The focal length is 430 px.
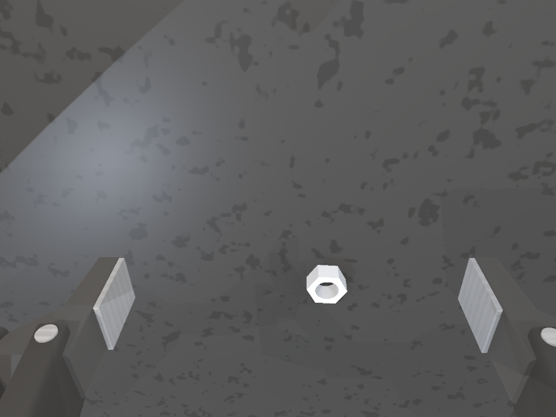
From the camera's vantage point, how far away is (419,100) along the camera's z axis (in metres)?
0.186

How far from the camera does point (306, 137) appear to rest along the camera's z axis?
0.649 ft

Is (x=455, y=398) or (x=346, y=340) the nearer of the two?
(x=346, y=340)

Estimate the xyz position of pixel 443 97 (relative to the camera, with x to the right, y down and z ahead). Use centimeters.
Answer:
(7.1, -4.7, 18.5)

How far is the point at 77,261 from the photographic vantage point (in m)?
0.246

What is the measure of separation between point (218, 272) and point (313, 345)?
0.275 ft

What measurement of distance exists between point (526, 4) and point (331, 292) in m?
0.161

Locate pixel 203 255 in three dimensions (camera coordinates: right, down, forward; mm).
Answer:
(-41, 26, 240)

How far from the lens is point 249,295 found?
25.6 cm

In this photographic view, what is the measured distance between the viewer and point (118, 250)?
0.240 m

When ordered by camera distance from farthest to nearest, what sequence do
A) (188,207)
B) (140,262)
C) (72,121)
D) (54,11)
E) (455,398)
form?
1. (455,398)
2. (140,262)
3. (188,207)
4. (72,121)
5. (54,11)

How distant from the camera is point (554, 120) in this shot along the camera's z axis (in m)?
0.189

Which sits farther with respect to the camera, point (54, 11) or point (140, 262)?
point (140, 262)

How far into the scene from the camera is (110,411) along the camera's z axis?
0.331m

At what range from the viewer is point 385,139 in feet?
0.646

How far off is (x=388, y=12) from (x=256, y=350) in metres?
0.213

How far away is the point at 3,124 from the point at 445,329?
0.868ft
